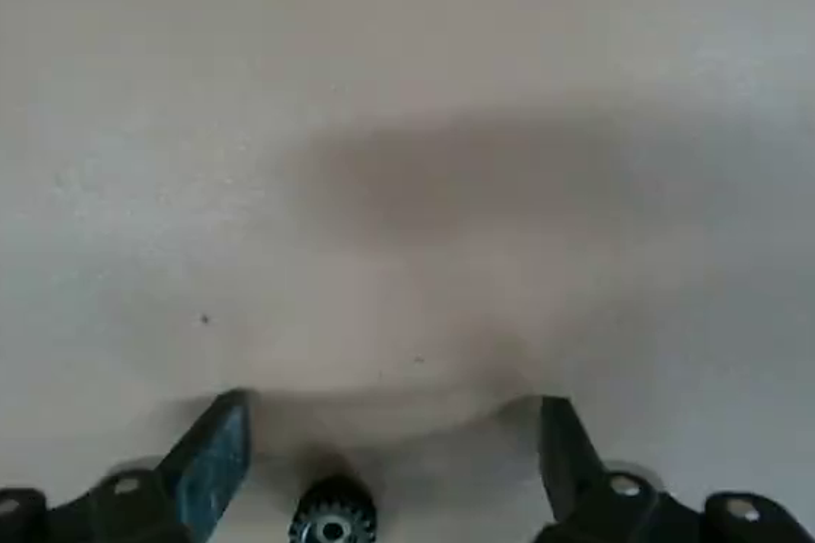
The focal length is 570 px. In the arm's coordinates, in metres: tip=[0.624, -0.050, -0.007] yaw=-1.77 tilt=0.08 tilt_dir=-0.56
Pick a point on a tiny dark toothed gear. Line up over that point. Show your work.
Tiny dark toothed gear: pixel (334, 526)
Spot straight below the gripper: (399, 411)
Error right in the image ≈ -0.017 m
Error up in the image ≈ -0.027 m
Image right, in the arm's axes = (cos(yaw), sin(yaw)) = (cos(-1.77), sin(-1.77)) = (-0.198, -0.980)
Image up, in the arm's axes = (-sin(yaw), cos(yaw)) = (0.980, -0.198)
Move = error right × image right + error up × image up = -0.017 × (-0.198, -0.980) + (-0.027) × (0.980, -0.198) = (-0.023, 0.022) m
Target = tip + move = (0.624, -0.050) + (-0.023, 0.022) = (0.601, -0.028) m
Length of the move = √((-0.023)² + 0.022²) = 0.032 m
Lined up before moving (within 0.02 m)? 0.032 ≥ 0.02, so no
